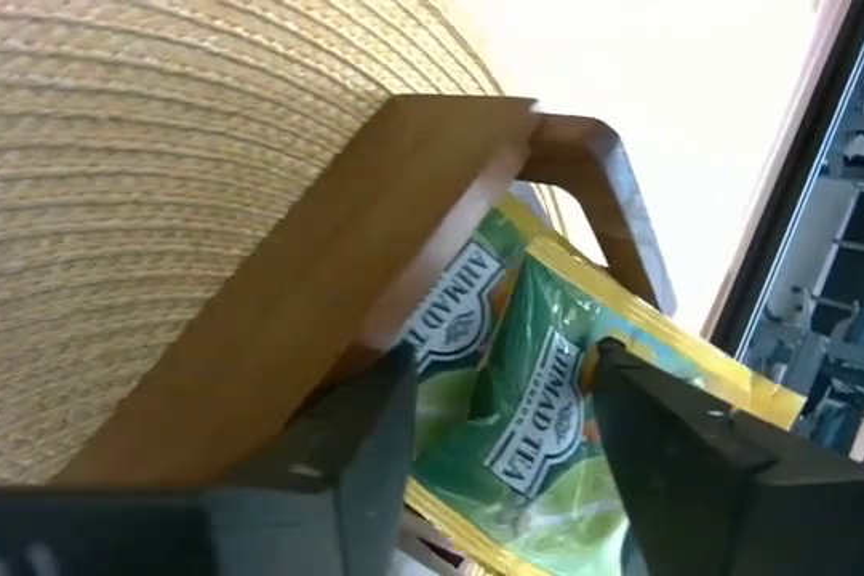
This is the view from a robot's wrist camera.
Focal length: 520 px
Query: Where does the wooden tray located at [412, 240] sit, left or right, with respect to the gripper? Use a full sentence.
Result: To bring the tool in line with the wooden tray located at [412, 240], nudge it left.
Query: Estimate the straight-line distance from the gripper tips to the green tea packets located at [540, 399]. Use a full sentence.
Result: The green tea packets located at [540, 399] sits 0.7 cm from the gripper's fingertips.
